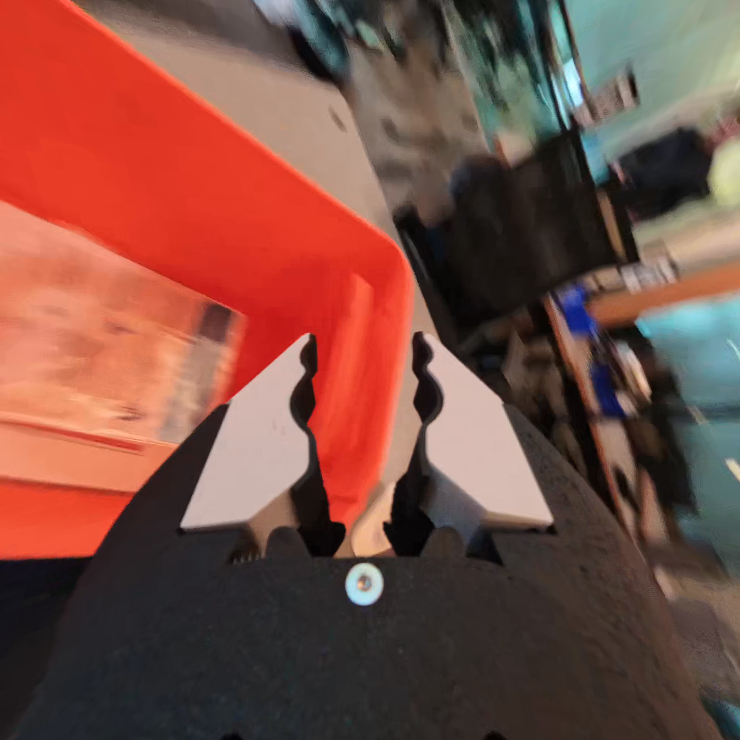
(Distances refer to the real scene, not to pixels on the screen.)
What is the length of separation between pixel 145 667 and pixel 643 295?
9.248ft

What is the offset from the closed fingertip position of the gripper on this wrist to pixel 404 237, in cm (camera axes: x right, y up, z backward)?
(12.7, 47.0, -98.8)

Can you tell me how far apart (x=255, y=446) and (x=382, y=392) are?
0.756 feet

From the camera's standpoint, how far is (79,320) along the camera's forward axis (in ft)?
1.206

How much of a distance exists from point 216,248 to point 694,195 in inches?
164.72

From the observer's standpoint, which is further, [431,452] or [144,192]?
[144,192]

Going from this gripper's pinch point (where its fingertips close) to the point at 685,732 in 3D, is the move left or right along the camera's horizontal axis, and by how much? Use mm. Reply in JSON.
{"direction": "right", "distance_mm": 40}

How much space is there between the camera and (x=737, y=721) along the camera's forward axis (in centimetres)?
355.2

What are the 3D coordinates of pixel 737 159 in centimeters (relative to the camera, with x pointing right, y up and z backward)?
(324.2, 185.7, -274.2)

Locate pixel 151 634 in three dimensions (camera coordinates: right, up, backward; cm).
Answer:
(-3.1, -3.8, -4.4)

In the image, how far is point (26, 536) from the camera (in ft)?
0.615

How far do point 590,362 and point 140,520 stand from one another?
2304 millimetres

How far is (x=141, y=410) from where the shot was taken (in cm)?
39.4

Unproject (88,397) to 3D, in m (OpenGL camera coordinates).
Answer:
(-0.328, -0.032, -0.361)

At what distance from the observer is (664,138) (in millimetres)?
2712

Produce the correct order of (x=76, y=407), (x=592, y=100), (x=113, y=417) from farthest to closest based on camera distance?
(x=592, y=100)
(x=113, y=417)
(x=76, y=407)

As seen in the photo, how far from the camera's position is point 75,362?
0.359 meters

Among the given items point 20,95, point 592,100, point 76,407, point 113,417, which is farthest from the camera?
point 592,100

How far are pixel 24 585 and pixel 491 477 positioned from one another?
58.2cm

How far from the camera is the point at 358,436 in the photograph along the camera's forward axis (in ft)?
0.990

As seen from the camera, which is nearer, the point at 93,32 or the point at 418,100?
the point at 93,32

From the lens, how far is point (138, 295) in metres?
0.412

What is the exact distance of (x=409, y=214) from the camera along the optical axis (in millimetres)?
918

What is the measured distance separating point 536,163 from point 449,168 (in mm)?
2156

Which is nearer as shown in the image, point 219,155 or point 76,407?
point 219,155

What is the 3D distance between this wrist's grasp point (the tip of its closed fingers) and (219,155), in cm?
24.4

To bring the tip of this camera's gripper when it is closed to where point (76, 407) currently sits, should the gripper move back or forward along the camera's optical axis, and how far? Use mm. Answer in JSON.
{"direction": "forward", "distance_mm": 200}
